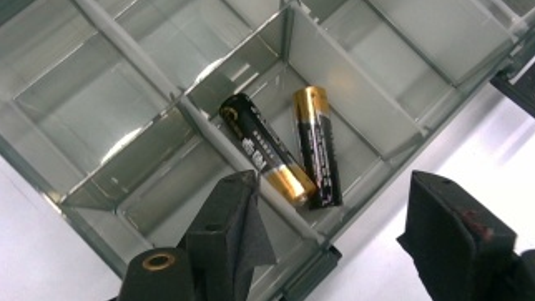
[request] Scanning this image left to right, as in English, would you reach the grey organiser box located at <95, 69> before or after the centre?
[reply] before
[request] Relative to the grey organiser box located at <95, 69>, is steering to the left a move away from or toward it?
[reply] toward
